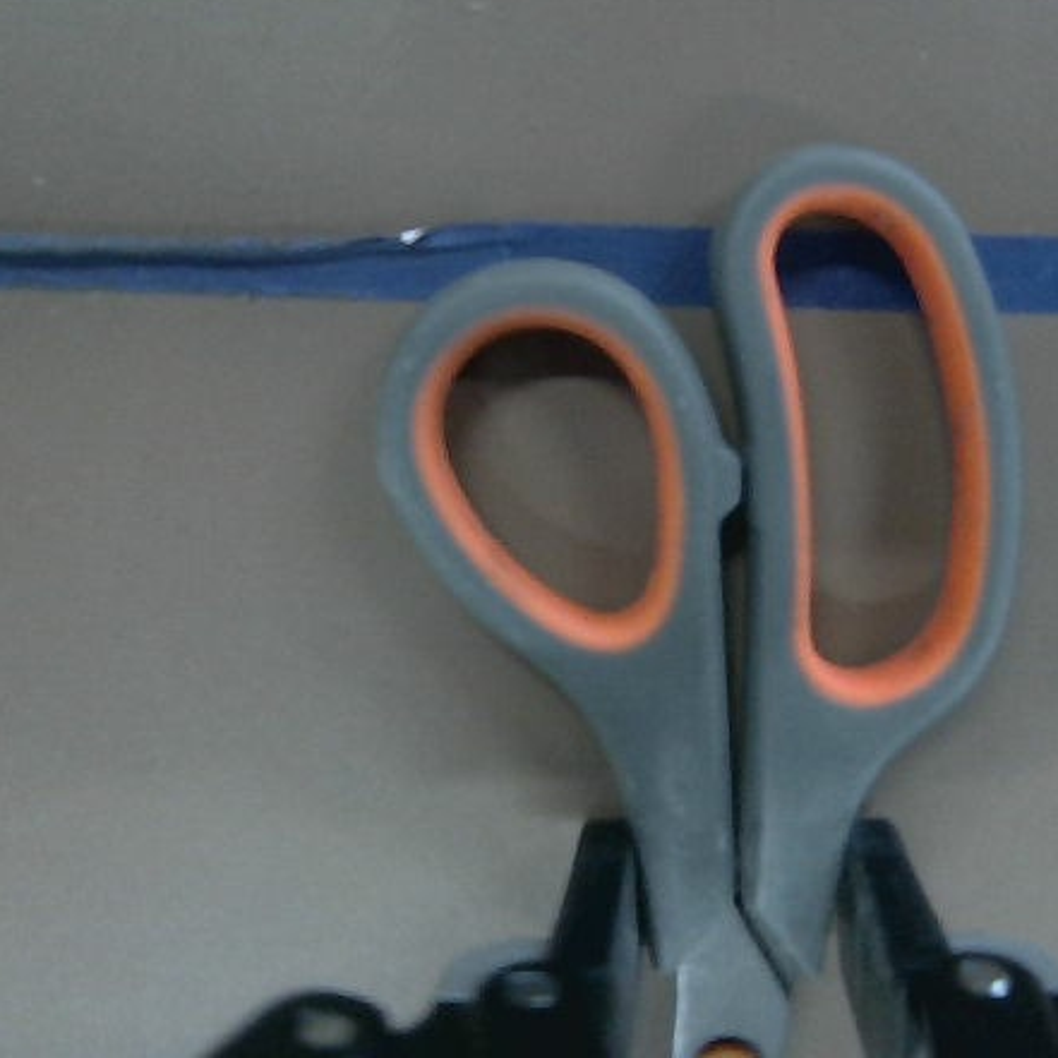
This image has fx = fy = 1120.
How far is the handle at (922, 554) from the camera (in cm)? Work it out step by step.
Real size ≈ 3.6 cm
Endpoints: (751, 562), (1017, 550)
Apparent size = √((1017 - 751)² + (562 - 550)²) = 266 px
Depth = focal length × real size / apparent size = 1120 × 3.6 / 266 = 15.2 cm
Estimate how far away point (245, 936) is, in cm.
14.8
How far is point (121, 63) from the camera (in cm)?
13.2
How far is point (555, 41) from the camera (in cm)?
13.6
